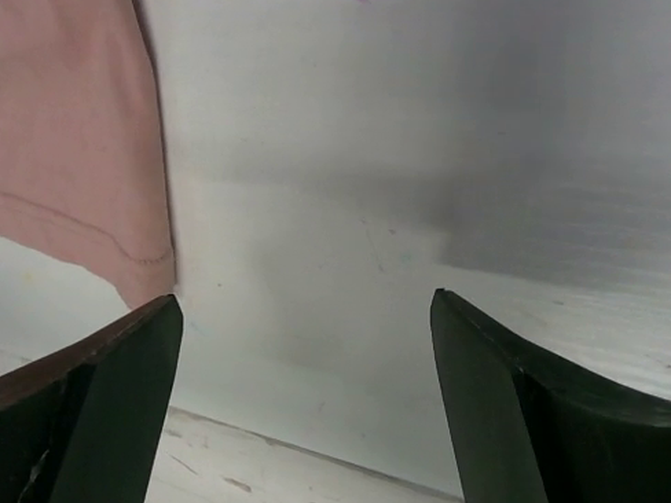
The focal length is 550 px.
Pick the nearer of pixel column 19, row 499 and pixel column 437, row 128.
pixel column 19, row 499
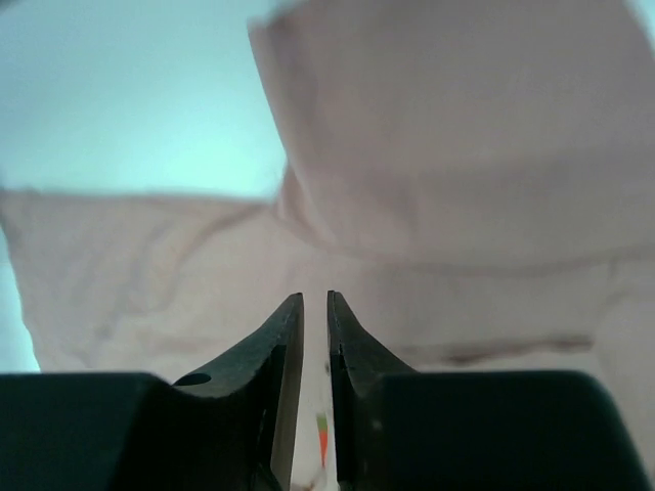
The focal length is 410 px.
Pick the nearer of pixel column 33, row 152 and pixel column 543, row 239.
pixel column 543, row 239
